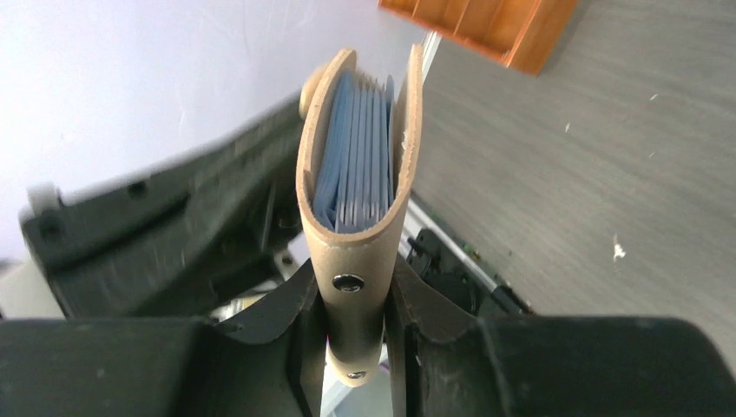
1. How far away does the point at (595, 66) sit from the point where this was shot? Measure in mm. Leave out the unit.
331
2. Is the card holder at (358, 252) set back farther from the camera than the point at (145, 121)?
no
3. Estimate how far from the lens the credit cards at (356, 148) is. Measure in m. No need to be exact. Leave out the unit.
0.09
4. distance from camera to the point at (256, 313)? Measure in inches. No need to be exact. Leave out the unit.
3
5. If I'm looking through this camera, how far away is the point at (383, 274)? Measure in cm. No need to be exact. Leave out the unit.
9
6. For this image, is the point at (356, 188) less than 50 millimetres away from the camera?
no
